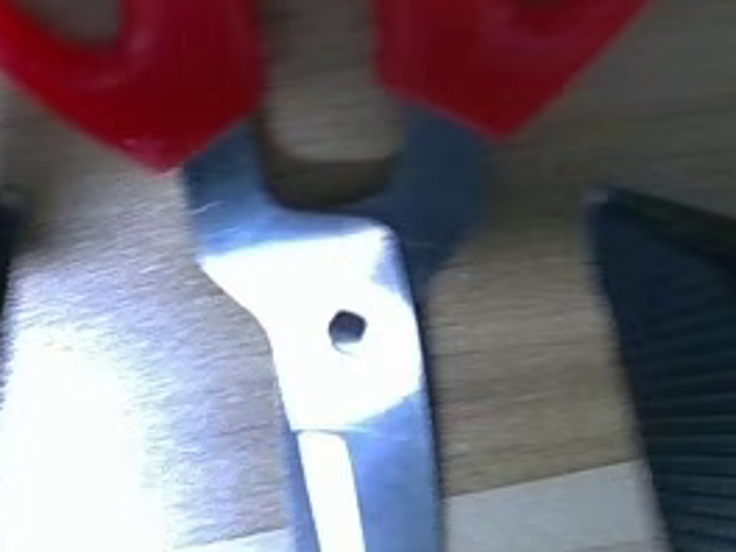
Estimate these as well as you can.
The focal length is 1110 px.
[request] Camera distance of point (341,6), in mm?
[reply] I'd say 100 mm.
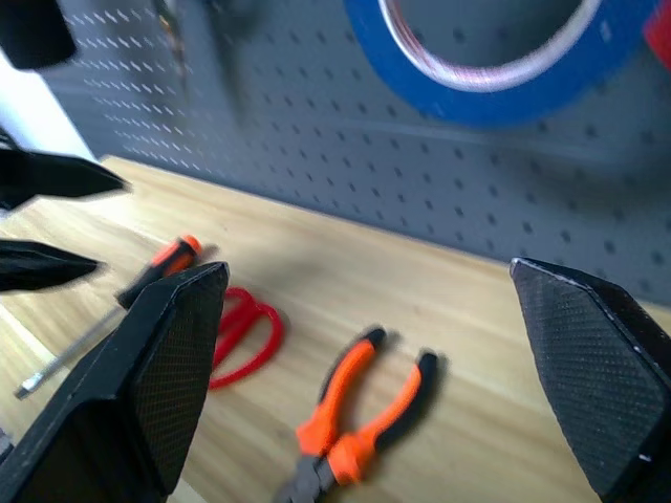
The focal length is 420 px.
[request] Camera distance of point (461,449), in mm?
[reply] I'd say 221 mm.
